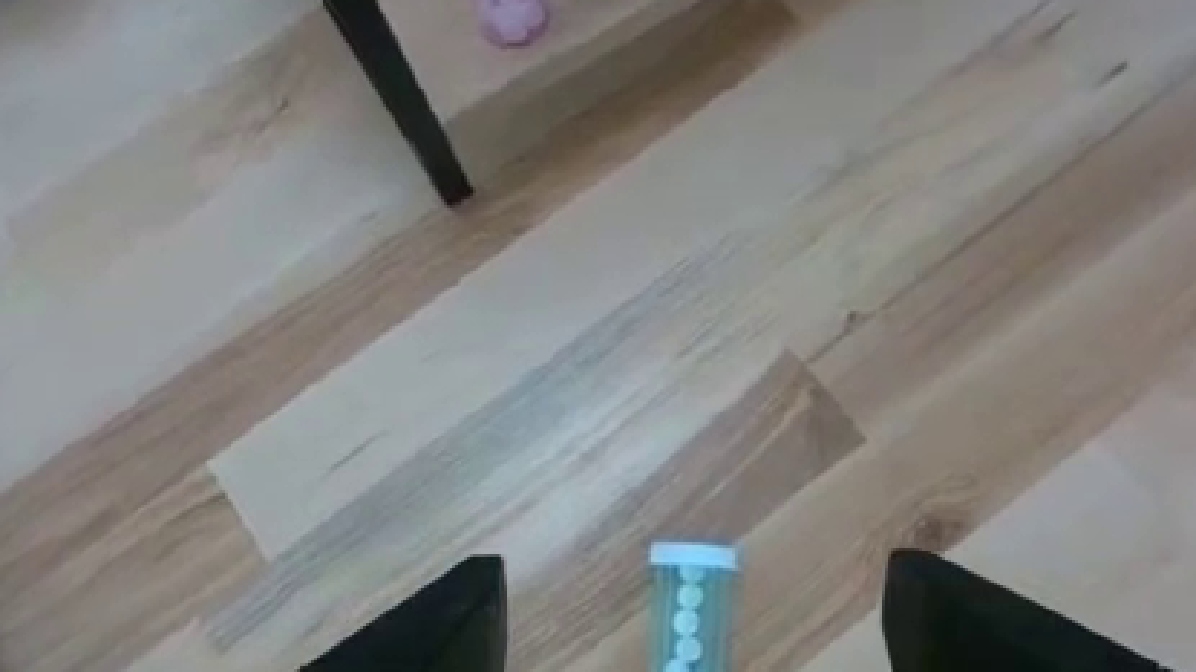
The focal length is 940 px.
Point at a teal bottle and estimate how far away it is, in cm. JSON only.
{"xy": [684, 647], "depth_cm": 28.3}
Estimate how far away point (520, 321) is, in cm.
33.0
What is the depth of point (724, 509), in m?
0.308
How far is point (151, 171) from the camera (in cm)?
35.7
